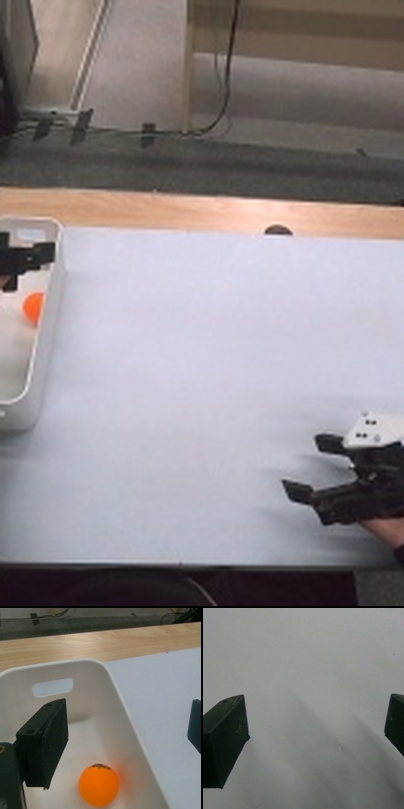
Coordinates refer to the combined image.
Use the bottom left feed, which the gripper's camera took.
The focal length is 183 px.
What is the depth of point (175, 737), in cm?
25.9
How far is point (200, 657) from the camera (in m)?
0.361
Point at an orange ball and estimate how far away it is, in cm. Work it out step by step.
Position in the image: (99, 785)
Edges: (84, 770), (113, 799)
Span in pixels = sqrt((113 - 84)**2 + (799 - 770)**2) = 41 px
Physical span ~ 4.2 cm
Distance = focal length * physical span / span in pixels = 183 * 4.2 / 41 = 18.7 cm
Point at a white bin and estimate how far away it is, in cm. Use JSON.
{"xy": [129, 718], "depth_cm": 14.5}
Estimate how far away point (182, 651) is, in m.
0.362
